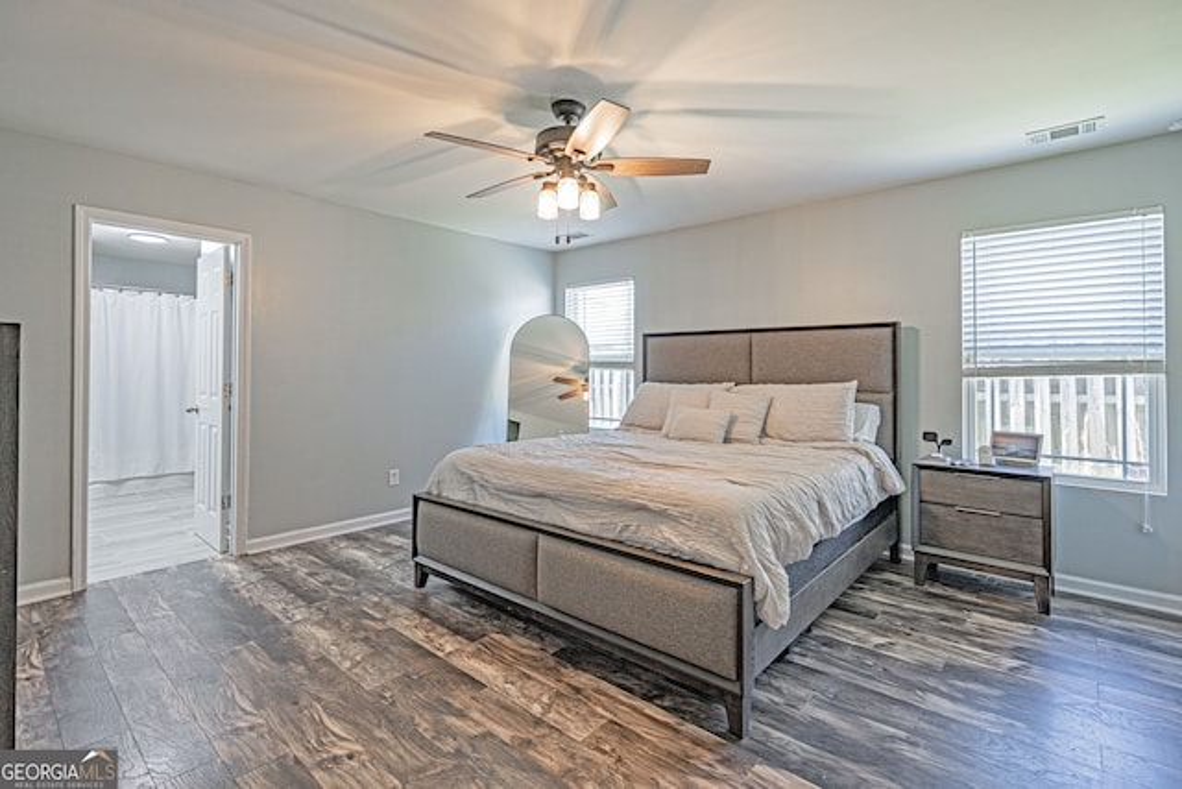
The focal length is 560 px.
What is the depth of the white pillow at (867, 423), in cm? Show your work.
Endpoints: (867, 402), (867, 443)
Physical size: about 26.9 cm
Size in pixels = 443 - 402 = 41 px
Distance = focal length * physical size / size in pixels = 560 * 26.9 / 41 = 367.4 cm
